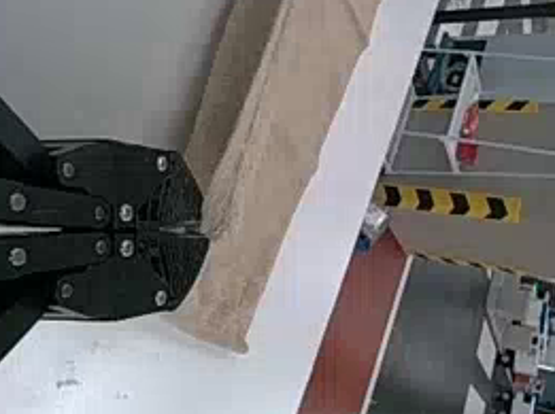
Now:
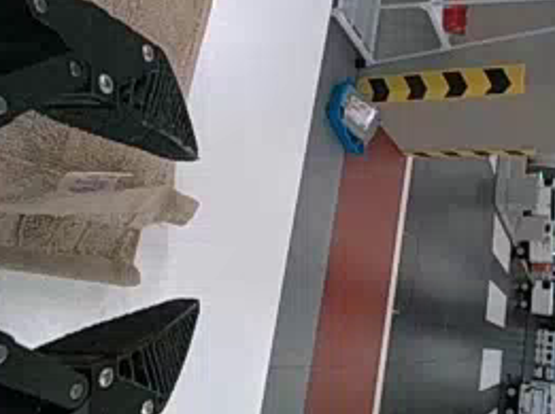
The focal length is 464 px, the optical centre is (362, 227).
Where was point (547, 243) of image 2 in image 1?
[533, 355]
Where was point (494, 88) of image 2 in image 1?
[493, 213]
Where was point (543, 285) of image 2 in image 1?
[524, 398]
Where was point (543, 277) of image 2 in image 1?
[525, 389]
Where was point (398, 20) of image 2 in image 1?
[417, 143]
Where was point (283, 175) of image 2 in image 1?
[324, 310]
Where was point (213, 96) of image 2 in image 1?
[297, 267]
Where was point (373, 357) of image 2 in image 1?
out of view
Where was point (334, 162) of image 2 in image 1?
hidden
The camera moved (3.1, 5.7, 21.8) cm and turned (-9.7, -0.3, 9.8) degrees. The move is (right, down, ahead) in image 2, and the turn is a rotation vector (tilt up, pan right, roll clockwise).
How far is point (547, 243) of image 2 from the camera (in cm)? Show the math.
Match in image 1: (533, 355)
Lens distortion: small
Without the rotation = (533, 355) rotated by (9.7, 0.3, -9.8) degrees = (543, 244)
Parallax in x = 543 − 547 = -4 px, too small to triangulate
Depth ≈ 859.4 cm
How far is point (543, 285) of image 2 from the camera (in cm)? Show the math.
Match in image 1: (524, 398)
Lens distortion: small
Without the rotation = (524, 398) rotated by (9.7, 0.3, -9.8) degrees = (539, 285)
Parallax in x = 539 − 543 = -4 px, too small to triangulate
Depth ≈ 1006.9 cm
